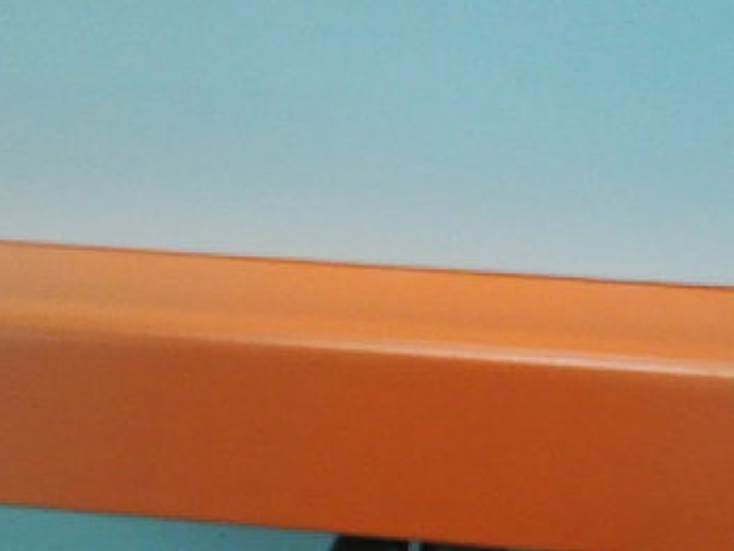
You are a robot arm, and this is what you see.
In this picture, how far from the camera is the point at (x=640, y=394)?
Looking through the camera, the point at (x=640, y=394) is about 0.095 meters away.

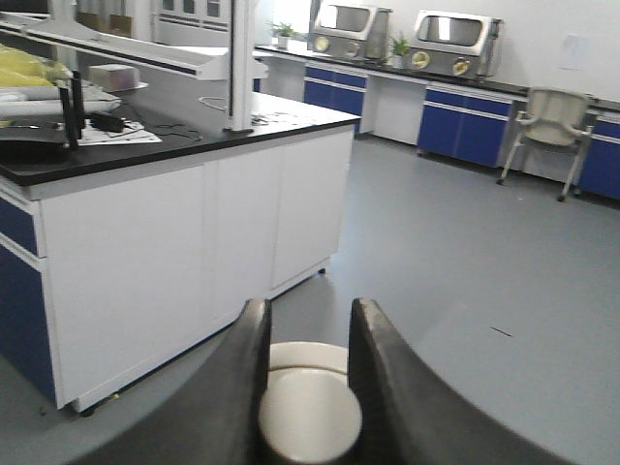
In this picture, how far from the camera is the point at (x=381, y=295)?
Looking through the camera, the point at (x=381, y=295) is about 2.247 meters away.

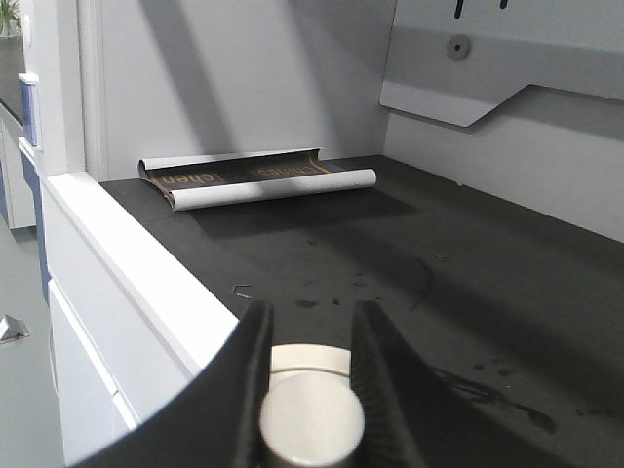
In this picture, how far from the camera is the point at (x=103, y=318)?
Looking through the camera, the point at (x=103, y=318) is about 0.688 meters away.

